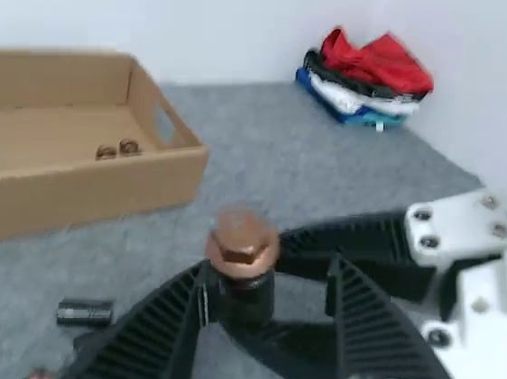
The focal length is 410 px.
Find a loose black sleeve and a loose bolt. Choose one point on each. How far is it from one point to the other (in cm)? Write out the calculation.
Loose black sleeve: at (85, 312), depth ~ 27.8 cm
Loose bolt: at (37, 378), depth ~ 23.6 cm
Difference across the image ~ 2.9 cm
Depth difference = 27.8 - 23.6 = 4.2 cm
Straight-line distance = sqrt(difference across the image**2 + depth difference**2) = sqrt(2.9**2 + 4.2**2) = 5.1 cm
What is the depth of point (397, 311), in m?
0.095
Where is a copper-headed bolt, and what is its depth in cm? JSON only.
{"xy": [242, 239], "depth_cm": 12.1}
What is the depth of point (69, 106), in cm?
46.1
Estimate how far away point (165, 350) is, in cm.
9.3
